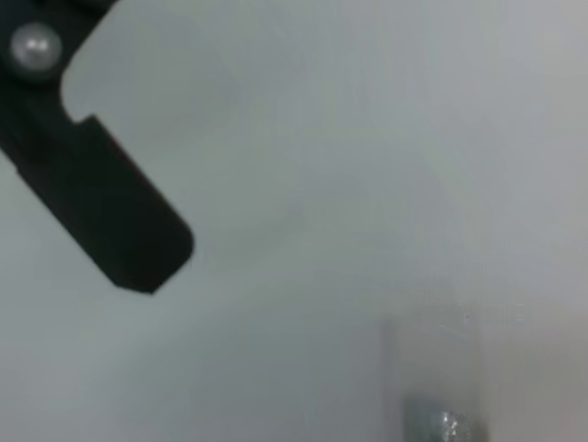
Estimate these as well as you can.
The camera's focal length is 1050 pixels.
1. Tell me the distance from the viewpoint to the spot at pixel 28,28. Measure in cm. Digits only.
9.9
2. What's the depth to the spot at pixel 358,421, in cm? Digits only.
19.5
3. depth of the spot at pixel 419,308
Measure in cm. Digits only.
19.9
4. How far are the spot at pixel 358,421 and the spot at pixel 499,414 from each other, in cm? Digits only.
2.6
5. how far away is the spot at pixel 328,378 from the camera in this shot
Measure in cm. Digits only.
19.7
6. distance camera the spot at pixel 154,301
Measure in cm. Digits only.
19.7
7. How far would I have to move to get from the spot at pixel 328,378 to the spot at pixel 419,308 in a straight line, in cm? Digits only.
2.1
